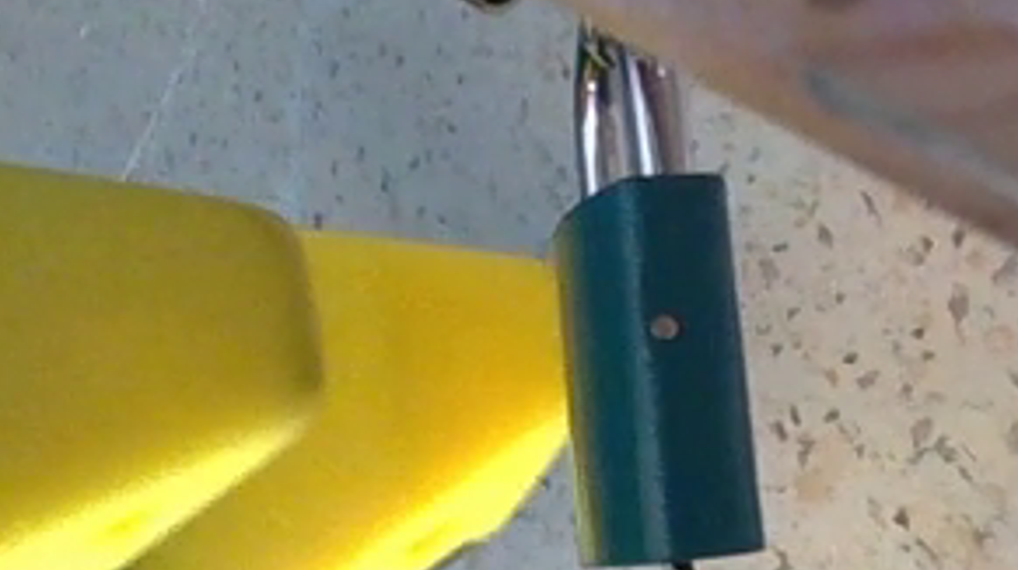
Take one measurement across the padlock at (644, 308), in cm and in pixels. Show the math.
Actual size: about 1.1 cm
Edge pixels: (564, 317), (738, 298)
Size in pixels = sqrt((738 - 564)^2 + (317 - 298)^2) = 175 px
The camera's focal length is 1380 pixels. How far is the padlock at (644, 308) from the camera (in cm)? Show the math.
Depth = focal length * actual size / size in pixels = 1380 * 1.1 / 175 = 8.7 cm
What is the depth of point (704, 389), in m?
0.085
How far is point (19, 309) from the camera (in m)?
0.080
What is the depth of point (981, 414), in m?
0.140
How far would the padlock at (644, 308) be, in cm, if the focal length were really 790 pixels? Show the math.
Depth = focal length * actual size / size in pixels = 790 * 1.1 / 175 = 5.0 cm
